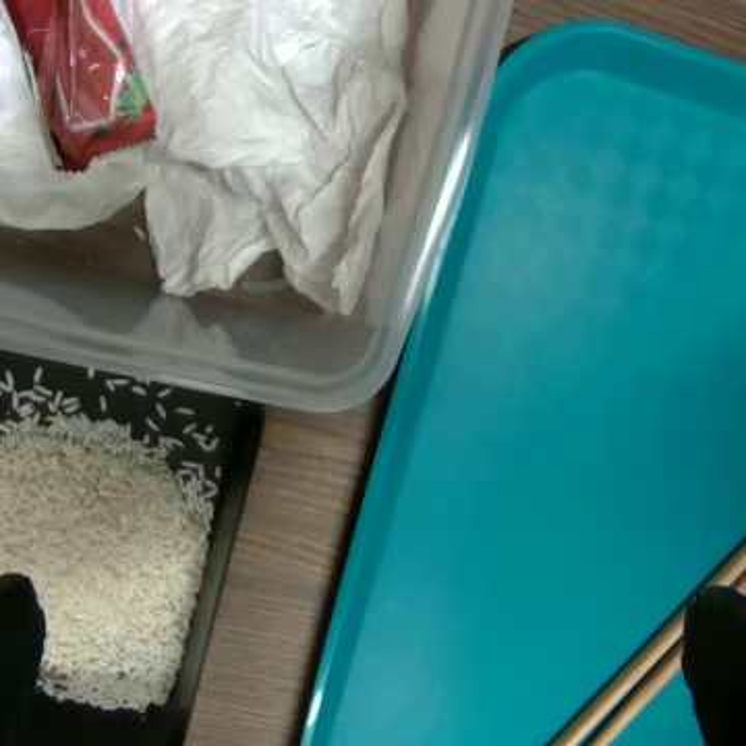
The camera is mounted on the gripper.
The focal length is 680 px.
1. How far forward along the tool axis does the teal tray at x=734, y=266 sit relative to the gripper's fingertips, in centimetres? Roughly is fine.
21 cm
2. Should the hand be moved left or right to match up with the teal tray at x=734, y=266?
right
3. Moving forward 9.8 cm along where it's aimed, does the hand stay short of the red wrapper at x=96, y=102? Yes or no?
yes
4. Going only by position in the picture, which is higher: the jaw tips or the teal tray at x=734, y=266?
the teal tray at x=734, y=266
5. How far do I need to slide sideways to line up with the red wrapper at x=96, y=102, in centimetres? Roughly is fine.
9 cm to the left
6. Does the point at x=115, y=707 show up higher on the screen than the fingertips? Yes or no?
no
